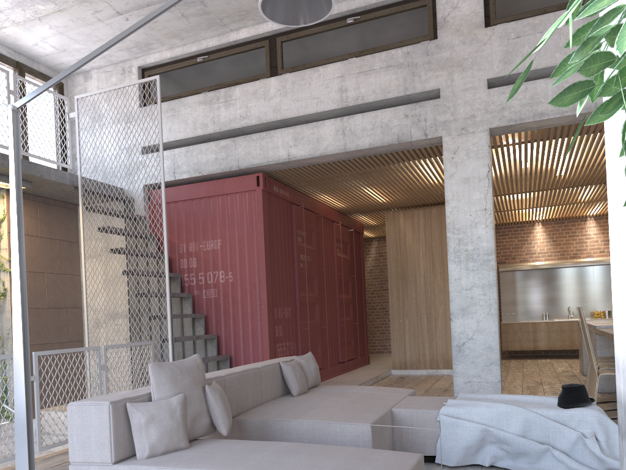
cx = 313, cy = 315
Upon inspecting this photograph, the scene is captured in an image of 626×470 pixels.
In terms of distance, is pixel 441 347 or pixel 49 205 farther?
pixel 441 347

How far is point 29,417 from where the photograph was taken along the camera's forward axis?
3.63 m

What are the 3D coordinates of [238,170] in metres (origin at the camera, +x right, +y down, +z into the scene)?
(-1.01, -1.98, 7.32)

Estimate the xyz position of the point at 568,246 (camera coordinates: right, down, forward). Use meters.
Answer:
(6.15, -1.67, 12.92)

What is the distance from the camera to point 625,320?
1.28 m

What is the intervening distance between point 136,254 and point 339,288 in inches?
161

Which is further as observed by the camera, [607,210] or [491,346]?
[607,210]

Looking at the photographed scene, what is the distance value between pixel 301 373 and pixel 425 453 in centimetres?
149

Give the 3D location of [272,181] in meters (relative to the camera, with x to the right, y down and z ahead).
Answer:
(-0.57, -1.90, 7.60)

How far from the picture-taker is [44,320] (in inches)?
298

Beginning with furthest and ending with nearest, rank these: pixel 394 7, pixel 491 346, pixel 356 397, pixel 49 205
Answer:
pixel 49 205 → pixel 394 7 → pixel 491 346 → pixel 356 397

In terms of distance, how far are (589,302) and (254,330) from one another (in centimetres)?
879

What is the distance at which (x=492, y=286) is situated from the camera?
6.09m

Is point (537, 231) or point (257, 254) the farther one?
point (537, 231)

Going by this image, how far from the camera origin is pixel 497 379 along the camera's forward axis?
20.0 ft

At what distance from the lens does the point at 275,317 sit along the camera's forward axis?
7.54 m

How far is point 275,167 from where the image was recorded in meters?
7.25

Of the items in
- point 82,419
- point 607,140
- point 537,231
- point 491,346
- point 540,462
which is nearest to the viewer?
point 607,140

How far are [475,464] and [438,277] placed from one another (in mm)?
6372

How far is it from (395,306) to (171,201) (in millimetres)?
4770

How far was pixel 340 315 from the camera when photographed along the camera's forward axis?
10174 millimetres

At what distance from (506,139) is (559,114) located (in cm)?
77

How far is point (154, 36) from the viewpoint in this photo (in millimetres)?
7308
